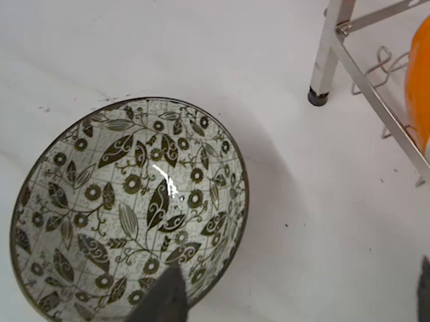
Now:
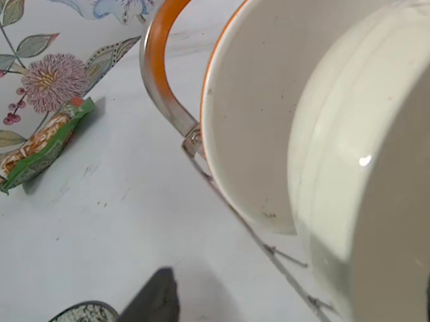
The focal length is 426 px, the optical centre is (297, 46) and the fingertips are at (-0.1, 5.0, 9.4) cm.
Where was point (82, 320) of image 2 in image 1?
[171, 113]
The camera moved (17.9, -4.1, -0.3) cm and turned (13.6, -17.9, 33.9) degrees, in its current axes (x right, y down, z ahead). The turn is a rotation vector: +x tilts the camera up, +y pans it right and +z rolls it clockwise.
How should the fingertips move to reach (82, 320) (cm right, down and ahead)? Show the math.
Match in image 1: (171, 113)
Lens distortion: small
Corrected for the turn = (171, 113) rotated by (-13.6, 17.9, -33.9) degrees = (388, 239)
Shift in x = 388 - 82 = 306 px
Pixels from centre = 388 - 297 = 91 px
Depth = (focal length · move right - pixels from centre · move ahead) / shift = (426 · 17.9 - 91 · (-0.3)) / 306 = (7625.4 - (-27.3)) / 306 = 7652.7 / 306 = 25.0 cm
Right of the camera ≈ -12.7 cm
Down from the camera ≈ 15.1 cm
From the fingertips = (right, down, depth) - fingertips = (-12.7, 15.1, 25.0) - (-0.1, 5.0, 9.4) = (-12.6, 10.1, 15.6) cm
If I closed now, would that point be between the fingertips? no
